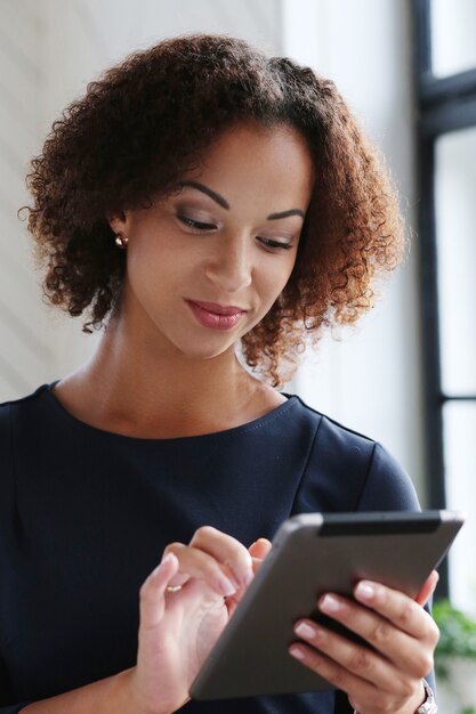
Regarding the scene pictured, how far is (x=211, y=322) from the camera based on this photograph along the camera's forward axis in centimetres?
138

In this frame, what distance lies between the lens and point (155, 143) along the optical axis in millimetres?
1396

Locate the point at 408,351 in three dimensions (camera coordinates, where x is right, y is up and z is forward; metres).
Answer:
(0.43, 0.01, 2.99)

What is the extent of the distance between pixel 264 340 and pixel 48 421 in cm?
35

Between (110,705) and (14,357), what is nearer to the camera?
(110,705)

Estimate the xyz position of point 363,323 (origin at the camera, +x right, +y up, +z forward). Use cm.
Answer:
(31, 8, 288)

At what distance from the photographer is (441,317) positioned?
2.99 meters

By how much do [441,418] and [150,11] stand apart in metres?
1.29

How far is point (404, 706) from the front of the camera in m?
1.23

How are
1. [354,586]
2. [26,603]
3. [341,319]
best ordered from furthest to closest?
[341,319] → [26,603] → [354,586]

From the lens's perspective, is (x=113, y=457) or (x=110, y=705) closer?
(x=110, y=705)

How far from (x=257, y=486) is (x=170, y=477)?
0.11 metres

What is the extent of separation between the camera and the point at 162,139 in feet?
4.55

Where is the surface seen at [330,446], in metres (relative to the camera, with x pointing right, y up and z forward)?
(0.12, -0.11, 1.50)

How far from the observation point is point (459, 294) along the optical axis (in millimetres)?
2947

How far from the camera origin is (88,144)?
1.47 metres

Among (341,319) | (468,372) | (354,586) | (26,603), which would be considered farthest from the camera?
(468,372)

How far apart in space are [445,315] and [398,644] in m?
1.95

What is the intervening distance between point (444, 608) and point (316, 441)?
4.83 ft

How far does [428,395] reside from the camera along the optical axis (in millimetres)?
3012

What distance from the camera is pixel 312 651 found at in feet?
3.78

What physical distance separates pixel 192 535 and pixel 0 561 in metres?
0.23

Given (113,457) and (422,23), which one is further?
(422,23)
